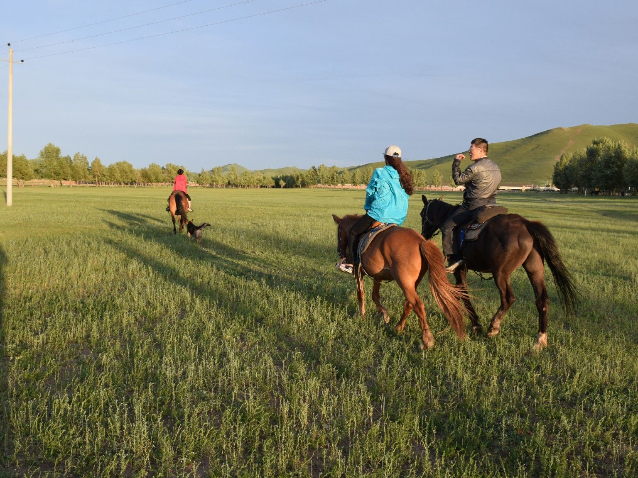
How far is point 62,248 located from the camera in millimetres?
13380

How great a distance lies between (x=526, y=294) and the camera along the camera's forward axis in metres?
9.60

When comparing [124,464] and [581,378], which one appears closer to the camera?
[124,464]

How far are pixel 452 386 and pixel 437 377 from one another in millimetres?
274

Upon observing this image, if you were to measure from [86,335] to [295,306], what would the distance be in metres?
3.36

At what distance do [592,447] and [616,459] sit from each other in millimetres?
188

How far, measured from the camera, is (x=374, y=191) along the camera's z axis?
22.9 ft

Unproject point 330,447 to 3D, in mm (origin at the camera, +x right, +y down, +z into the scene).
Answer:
(102, 1829, 3834)

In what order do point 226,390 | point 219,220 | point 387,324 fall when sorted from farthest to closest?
point 219,220 > point 387,324 > point 226,390

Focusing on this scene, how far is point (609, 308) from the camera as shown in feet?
27.7

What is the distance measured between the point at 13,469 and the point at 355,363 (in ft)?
11.7

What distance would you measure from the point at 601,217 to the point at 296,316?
35555mm

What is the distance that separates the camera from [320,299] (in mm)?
8517

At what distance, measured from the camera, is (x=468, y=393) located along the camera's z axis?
4.79 m

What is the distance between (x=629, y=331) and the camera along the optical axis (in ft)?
23.3

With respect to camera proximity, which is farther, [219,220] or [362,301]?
[219,220]

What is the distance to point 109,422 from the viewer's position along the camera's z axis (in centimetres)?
381

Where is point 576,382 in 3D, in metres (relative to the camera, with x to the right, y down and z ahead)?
(2.96, 1.65, 5.09)

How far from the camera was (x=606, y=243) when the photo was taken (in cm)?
1784

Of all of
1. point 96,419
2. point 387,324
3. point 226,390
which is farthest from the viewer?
point 387,324

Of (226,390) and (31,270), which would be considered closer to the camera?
(226,390)

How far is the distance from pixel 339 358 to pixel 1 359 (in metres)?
4.27

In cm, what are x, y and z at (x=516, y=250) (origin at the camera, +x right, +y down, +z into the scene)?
(296, 18, 661)
